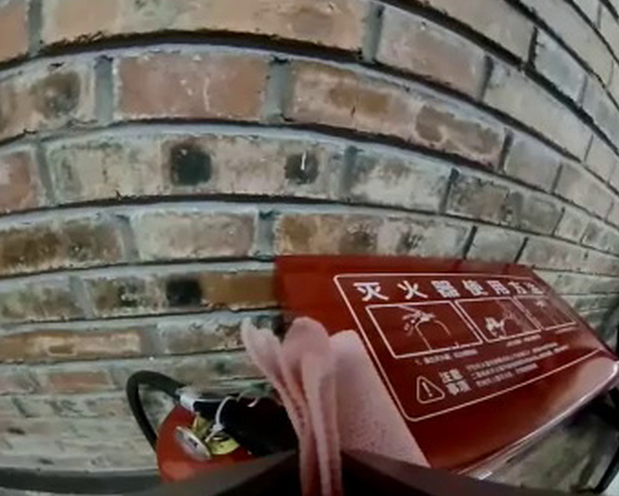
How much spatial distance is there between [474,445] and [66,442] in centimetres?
57.7

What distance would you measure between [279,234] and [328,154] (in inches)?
3.22

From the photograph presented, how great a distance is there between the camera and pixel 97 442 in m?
0.310

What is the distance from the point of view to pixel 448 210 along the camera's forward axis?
29.4 cm

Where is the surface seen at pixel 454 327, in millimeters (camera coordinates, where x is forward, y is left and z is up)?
(190, -112, -57)

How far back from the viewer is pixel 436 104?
23.7 centimetres

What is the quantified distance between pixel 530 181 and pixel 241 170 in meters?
0.345

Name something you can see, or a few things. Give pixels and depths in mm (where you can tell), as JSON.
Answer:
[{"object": "brick wall", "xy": [195, 130], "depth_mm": 200}, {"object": "box", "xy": [466, 340], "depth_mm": 179}, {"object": "cloth", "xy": [330, 402]}, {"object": "red extinguisher", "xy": [199, 436], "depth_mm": 166}]

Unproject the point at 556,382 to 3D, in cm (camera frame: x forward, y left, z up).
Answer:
(15.4, -19.6, -9.2)

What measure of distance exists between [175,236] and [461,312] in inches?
9.90

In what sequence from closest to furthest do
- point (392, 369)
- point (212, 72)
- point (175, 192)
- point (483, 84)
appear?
point (392, 369), point (212, 72), point (175, 192), point (483, 84)

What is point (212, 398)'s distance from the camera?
0.182 m

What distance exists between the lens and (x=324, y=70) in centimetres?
20.5

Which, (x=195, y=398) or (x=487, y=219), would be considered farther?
(x=487, y=219)

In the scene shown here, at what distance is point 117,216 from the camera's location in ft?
0.677

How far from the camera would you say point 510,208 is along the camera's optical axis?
1.040 feet

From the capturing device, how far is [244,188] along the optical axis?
0.753ft
